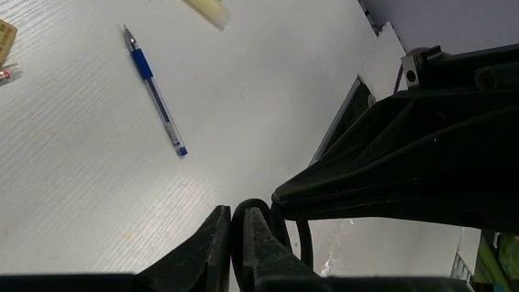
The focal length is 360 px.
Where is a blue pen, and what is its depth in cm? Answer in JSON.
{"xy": [136, 52], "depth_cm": 34.4}
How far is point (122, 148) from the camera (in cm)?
33.3
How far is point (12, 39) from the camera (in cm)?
27.5
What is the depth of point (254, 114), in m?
0.449
